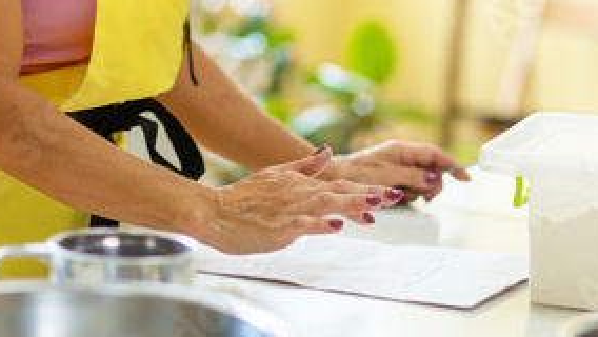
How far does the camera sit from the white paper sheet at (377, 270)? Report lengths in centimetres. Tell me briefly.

The range from the camera to the white paper sheet at (377, 270) is 192.8 cm.

